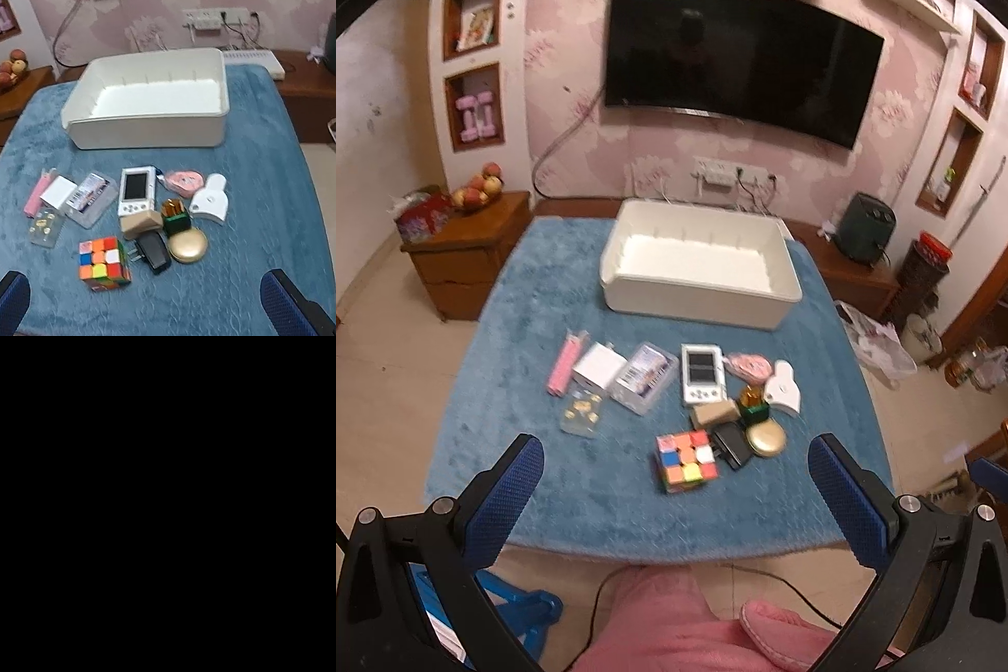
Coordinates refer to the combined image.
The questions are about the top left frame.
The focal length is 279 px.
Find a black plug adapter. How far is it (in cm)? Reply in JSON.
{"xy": [156, 257], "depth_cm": 36.7}
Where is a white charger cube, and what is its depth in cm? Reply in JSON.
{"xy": [57, 192], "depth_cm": 45.9}
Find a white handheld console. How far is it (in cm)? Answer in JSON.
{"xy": [138, 192], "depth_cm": 43.5}
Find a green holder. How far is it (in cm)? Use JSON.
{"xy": [176, 219], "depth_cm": 38.3}
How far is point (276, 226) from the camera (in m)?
0.376
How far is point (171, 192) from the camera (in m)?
0.448
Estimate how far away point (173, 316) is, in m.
0.334
